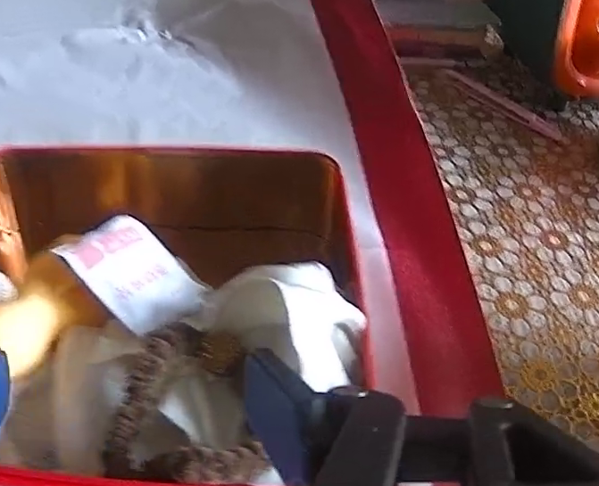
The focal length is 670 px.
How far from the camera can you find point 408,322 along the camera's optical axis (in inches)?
12.59

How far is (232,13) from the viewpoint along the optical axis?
1.664 ft

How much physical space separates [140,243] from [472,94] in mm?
317

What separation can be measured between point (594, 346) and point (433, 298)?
3.65 inches

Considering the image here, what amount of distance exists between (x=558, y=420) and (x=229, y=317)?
0.168 meters

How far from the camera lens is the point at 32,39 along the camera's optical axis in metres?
0.520

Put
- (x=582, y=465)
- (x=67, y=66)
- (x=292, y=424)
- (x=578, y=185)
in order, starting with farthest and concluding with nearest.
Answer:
(x=67, y=66)
(x=578, y=185)
(x=292, y=424)
(x=582, y=465)

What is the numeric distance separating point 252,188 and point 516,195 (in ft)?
0.594

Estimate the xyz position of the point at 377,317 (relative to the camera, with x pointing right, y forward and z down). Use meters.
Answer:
(0.038, 0.322, 0.036)

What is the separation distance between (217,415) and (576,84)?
379mm

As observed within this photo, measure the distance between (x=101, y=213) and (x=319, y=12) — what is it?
9.26 inches

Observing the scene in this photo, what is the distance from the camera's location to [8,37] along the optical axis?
52.4cm

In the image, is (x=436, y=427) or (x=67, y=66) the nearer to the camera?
(x=436, y=427)

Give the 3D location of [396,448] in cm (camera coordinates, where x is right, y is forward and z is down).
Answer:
(1.4, 8.9, 2.8)

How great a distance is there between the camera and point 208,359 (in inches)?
8.90

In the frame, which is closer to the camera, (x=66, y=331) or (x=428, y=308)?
(x=66, y=331)

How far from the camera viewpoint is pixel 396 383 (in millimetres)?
294

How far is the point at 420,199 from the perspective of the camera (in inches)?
14.85

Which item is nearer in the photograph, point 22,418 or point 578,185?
point 22,418

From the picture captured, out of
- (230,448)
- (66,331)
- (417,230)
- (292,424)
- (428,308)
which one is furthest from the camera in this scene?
(417,230)

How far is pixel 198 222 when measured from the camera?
34.4 cm

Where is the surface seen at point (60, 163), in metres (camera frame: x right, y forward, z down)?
(-0.117, 0.311, -0.039)

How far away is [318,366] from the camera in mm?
215
